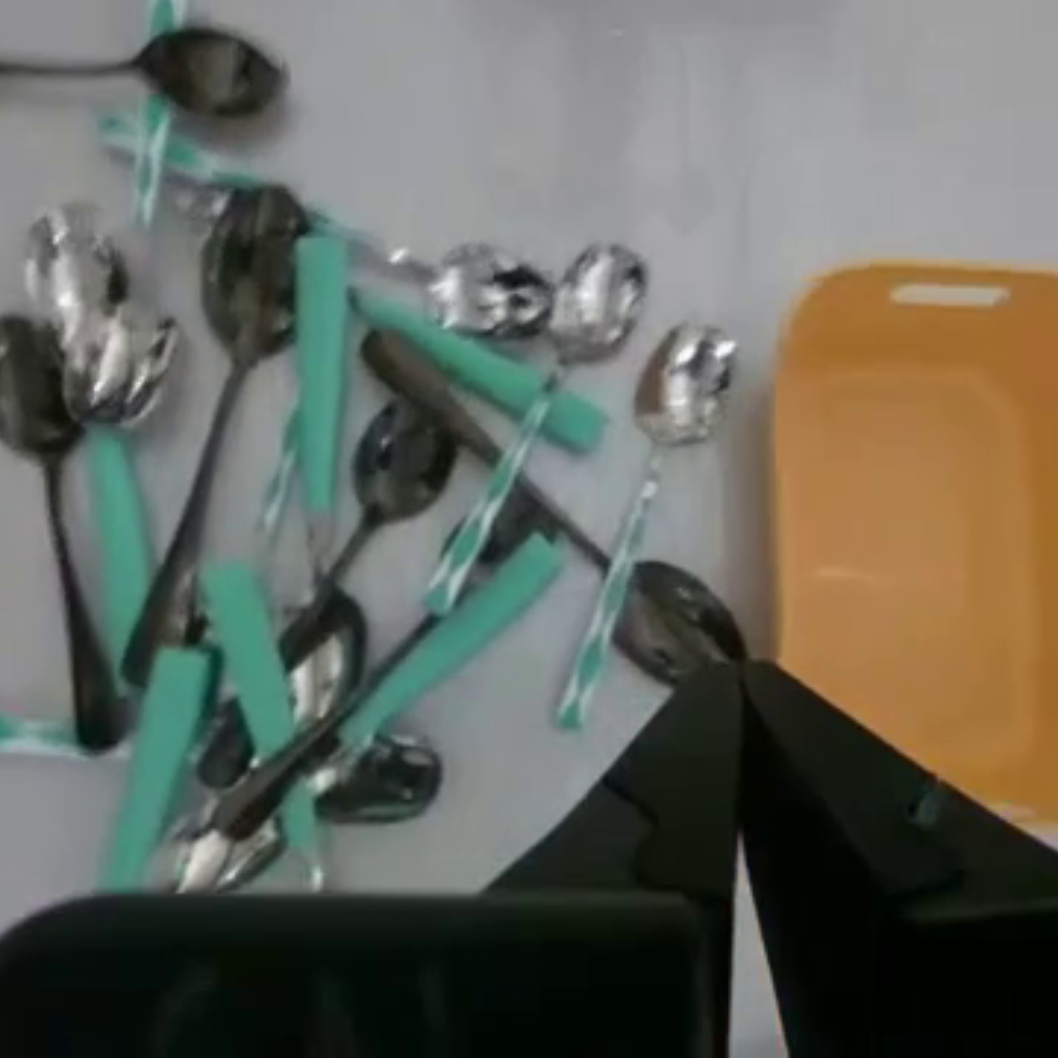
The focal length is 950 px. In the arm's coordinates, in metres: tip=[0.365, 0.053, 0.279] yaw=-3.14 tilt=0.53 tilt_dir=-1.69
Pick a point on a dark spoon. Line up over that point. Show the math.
Dark spoon: at (218, 77)
Spot straight below the gripper: (612, 694)
Gap right in the image ~ -0.167 m
Gap up in the image ~ 0.249 m
Image right, in the arm's axes = (cos(yaw), sin(yaw)) = (cos(-3.14), sin(-3.14)) = (-1.000, -0.002)
Image up, in the arm's axes = (-sin(yaw), cos(yaw)) = (0.002, -1.000)
Move = gap right * image right + gap up * image up = -0.167 * (-1.000, -0.002) + 0.249 * (0.002, -1.000) = (0.167, -0.249) m
New position = tip + move = (0.365, 0.053) + (0.167, -0.249) = (0.532, -0.196) m
Distance to move = sqrt(0.167**2 + (-0.249)**2) = 0.300 m
Lined up to begin with (within 0.02 m)? 0.300 >= 0.02, so no
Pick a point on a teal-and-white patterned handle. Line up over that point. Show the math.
Teal-and-white patterned handle: at (592, 659)
Spot straight below the gripper: (612, 694)
Gap right in the image ~ -0.009 m
Gap up in the image ~ 0.014 m
Image right, in the arm's axes = (cos(yaw), sin(yaw)) = (cos(-3.14), sin(-3.14)) = (-1.000, -0.002)
Image up, in the arm's axes = (-sin(yaw), cos(yaw)) = (0.002, -1.000)
Move = gap right * image right + gap up * image up = -0.009 * (-1.000, -0.002) + 0.014 * (0.002, -1.000) = (0.009, -0.014) m
New position = tip + move = (0.365, 0.053) + (0.009, -0.014) = (0.374, 0.039) m
Distance to move = sqrt(0.009**2 + (-0.014)**2) = 0.017 m
Lined up to begin with (within 0.02 m)? 0.017 < 0.02, so yes
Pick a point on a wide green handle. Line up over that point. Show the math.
Wide green handle: at (480, 368)
Spot straight below the gripper: (612, 694)
Gap right in the image ~ -0.057 m
Gap up in the image ~ 0.131 m
Image right, in the arm's axes = (cos(yaw), sin(yaw)) = (cos(-3.14), sin(-3.14)) = (-1.000, -0.002)
Image up, in the arm's axes = (-sin(yaw), cos(yaw)) = (0.002, -1.000)
Move = gap right * image right + gap up * image up = -0.057 * (-1.000, -0.002) + 0.131 * (0.002, -1.000) = (0.057, -0.131) m
New position = tip + move = (0.365, 0.053) + (0.057, -0.131) = (0.422, -0.078) m
Distance to move = sqrt(0.057**2 + (-0.131)**2) = 0.143 m
Lined up to begin with (within 0.02 m)? 0.143 >= 0.02, so no
